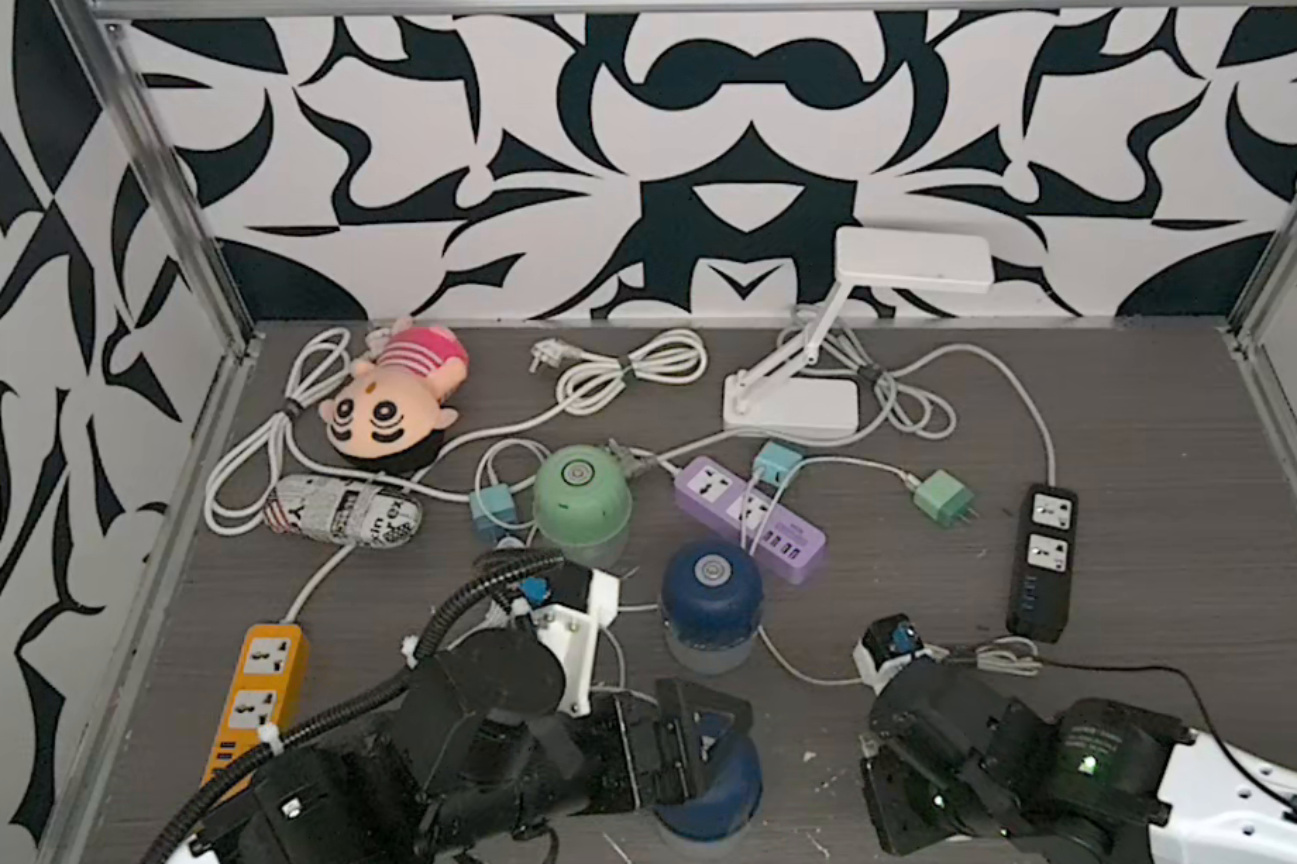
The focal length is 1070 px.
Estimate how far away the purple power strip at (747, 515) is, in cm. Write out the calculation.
True size ≈ 18.1 cm
Edge pixels: (673, 463), (821, 567)
Apparent size = √((821 - 673)² + (567 - 463)²) = 181 px
Depth = focal length · true size / apparent size = 1070 · 18.1 / 181 = 107.0 cm
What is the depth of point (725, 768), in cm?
60.8
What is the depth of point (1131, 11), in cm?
98.5
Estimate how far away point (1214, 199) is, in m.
1.14
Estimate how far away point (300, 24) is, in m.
0.98
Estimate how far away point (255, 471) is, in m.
1.07
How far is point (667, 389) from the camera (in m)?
1.16
